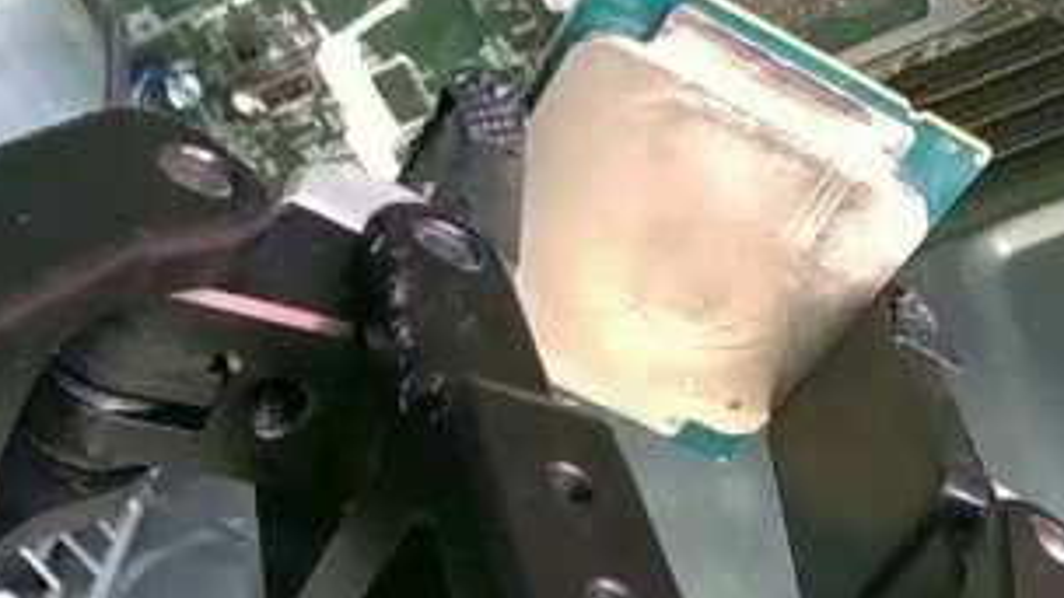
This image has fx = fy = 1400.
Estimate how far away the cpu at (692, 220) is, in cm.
15.4
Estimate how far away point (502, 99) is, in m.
0.139
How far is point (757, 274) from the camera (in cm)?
14.8
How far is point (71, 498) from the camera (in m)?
0.098
